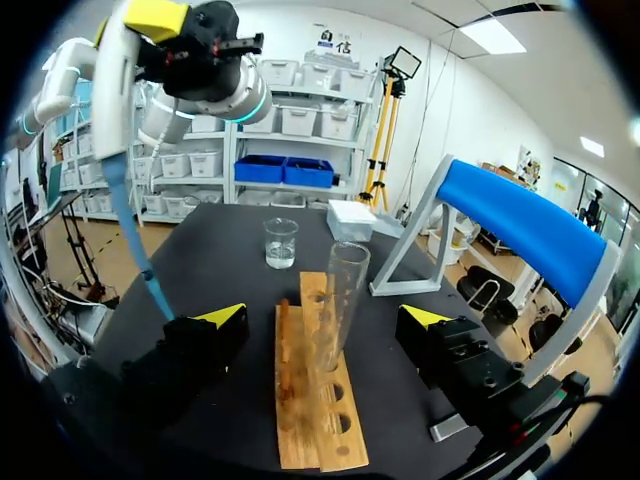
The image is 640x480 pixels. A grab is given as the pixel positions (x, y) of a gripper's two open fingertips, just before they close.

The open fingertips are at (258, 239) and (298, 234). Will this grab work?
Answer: Yes

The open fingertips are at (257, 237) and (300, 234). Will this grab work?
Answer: Yes

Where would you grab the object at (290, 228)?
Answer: [[258, 237], [302, 239]]

